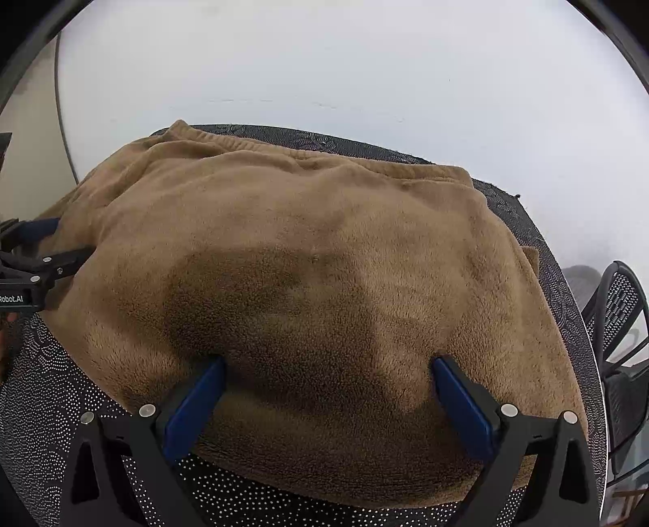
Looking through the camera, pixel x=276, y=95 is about 415 millimeters away.
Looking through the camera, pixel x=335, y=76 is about 372 millimeters away.
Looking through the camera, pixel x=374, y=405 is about 98 millimeters away.
